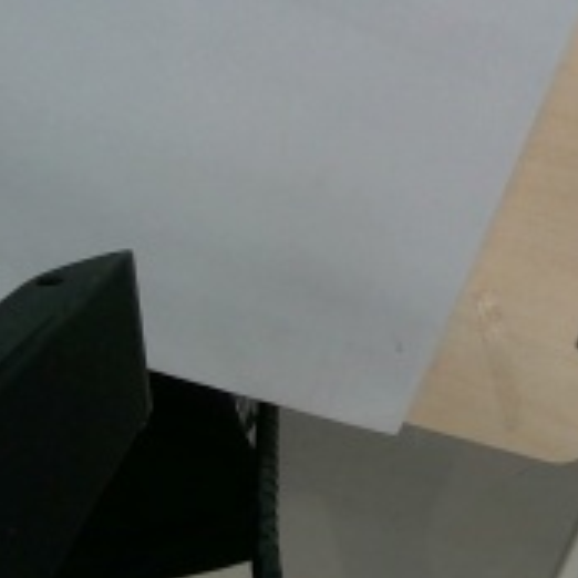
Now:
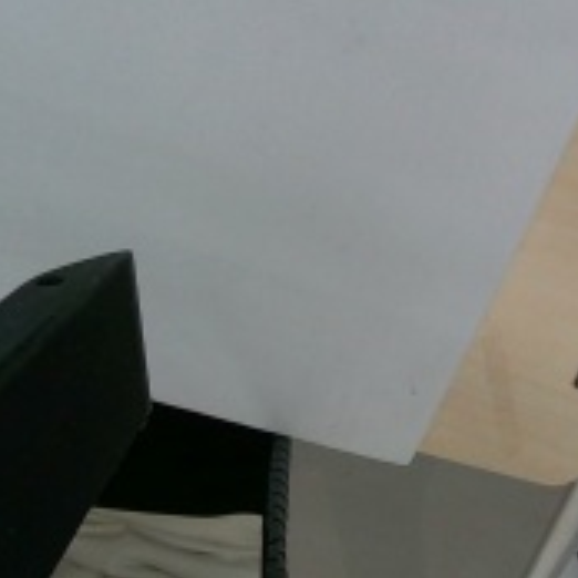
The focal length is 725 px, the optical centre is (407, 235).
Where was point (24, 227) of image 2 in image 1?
out of view
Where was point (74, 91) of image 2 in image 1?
[19, 7]
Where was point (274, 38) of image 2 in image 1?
out of view
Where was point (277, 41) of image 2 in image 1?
out of view
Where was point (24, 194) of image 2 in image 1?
out of view
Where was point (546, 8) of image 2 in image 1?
out of view
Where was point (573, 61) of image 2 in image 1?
out of view
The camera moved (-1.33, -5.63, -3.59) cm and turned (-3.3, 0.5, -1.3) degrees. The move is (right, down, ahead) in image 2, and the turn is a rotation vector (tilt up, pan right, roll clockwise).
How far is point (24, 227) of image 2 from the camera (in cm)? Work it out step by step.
In image 1: out of view, so can't triangulate
Estimated depth ~ 37.5 cm
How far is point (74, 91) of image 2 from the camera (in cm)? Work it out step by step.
In image 1: (19, 7)
Lens distortion: small
Without the rotation = (19, 7) rotated by (3.3, -0.5, 1.3) degrees = (9, -50)
Shift in y = -50 - 91 = -141 px
Pixels from centre = -50 - 235 = -285 px
Depth = (focal length * move down - pixels from centre * move ahead) / shift = (725 * (-5.63) - (-285) * (-3.59)) / (-141) = (-4081.75 - 1023.15) / (-141) = -5104.9 / (-141) = 36.2 cm
